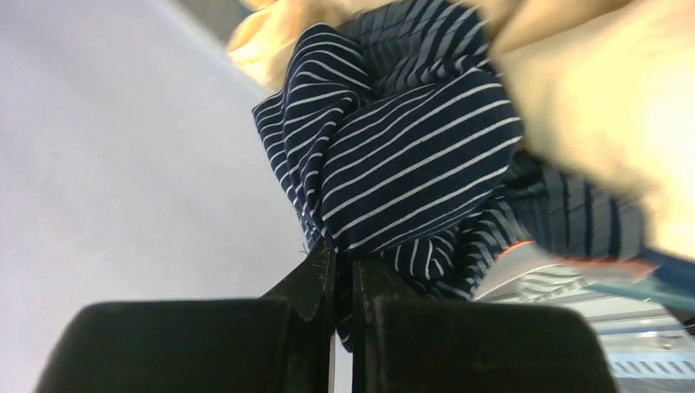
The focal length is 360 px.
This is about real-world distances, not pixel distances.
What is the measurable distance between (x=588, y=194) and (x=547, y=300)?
270 millimetres

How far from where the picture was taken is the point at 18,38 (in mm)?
334

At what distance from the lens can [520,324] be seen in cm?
3.3

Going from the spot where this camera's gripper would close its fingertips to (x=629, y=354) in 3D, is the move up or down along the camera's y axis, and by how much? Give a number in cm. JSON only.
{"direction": "down", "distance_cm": 13.0}

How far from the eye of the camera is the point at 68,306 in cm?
27.6

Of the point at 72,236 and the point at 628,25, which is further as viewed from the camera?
the point at 72,236

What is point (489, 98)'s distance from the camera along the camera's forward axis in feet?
0.371

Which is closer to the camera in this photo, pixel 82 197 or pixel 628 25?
pixel 628 25

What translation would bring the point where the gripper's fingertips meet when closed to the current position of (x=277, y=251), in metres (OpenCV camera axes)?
(-0.069, 0.037, 0.215)

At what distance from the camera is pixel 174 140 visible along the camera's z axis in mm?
361

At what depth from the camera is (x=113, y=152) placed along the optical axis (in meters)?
0.332

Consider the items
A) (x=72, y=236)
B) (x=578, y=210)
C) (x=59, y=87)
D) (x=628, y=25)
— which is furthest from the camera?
(x=59, y=87)

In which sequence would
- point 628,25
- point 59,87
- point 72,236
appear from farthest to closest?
1. point 59,87
2. point 72,236
3. point 628,25

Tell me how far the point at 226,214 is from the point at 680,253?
0.334 metres

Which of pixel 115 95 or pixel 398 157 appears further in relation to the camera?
pixel 115 95

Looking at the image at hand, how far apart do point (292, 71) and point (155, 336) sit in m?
0.139

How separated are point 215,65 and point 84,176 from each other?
0.180 meters

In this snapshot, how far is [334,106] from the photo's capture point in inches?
5.50

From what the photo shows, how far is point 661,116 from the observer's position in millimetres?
95

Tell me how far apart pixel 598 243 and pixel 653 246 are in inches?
0.57

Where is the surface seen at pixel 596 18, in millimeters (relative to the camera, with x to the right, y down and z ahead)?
(73, -53, 103)

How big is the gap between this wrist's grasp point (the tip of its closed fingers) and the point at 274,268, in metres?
0.226

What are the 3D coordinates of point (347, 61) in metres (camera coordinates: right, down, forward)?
(0.000, -0.058, 0.150)

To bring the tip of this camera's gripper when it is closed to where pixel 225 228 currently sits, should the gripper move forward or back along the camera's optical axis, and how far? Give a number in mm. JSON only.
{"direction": "forward", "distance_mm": 202}

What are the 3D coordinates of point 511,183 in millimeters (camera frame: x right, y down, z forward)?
(60, -6, 130)

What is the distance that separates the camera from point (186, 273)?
1.054 feet
